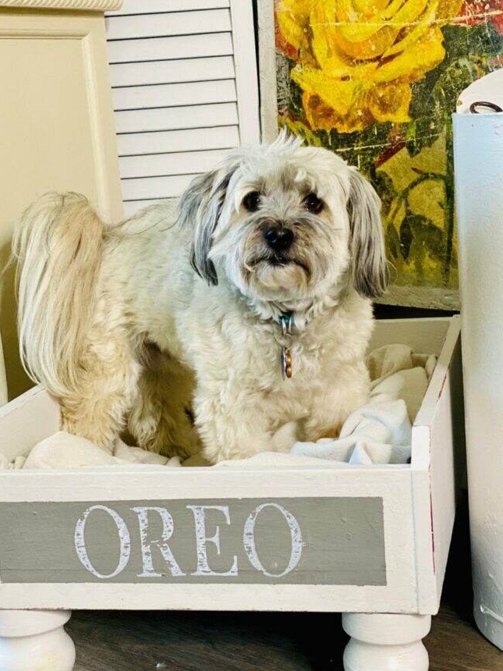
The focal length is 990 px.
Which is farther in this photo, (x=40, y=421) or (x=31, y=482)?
(x=40, y=421)

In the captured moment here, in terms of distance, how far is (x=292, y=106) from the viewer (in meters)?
2.10

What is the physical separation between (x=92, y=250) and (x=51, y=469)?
532 mm

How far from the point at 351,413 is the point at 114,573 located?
48cm

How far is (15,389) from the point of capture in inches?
70.9

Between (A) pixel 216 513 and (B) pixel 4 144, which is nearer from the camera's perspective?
(A) pixel 216 513

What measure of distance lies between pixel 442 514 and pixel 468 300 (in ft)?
0.99

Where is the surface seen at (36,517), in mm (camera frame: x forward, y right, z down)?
(1309, -284, 241)

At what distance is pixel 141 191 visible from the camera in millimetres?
2139

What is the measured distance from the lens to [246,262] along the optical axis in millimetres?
1423

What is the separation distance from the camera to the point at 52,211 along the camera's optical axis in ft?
5.53

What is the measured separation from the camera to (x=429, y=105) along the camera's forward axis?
1988 millimetres

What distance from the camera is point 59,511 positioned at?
1.30m

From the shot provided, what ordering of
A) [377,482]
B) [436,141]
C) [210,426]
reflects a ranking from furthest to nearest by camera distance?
1. [436,141]
2. [210,426]
3. [377,482]

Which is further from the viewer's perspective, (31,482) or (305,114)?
(305,114)

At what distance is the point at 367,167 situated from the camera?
6.80ft

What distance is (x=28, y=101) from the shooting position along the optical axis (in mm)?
1781

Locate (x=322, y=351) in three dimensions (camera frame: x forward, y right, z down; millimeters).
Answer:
(1548, 111, 25)

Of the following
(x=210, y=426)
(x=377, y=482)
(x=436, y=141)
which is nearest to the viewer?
(x=377, y=482)

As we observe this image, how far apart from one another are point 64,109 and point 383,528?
1.07 m

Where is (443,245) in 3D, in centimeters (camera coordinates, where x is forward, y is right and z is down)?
(205, 40, -19)

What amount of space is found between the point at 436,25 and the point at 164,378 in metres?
0.87

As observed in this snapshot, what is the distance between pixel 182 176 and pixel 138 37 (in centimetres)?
30
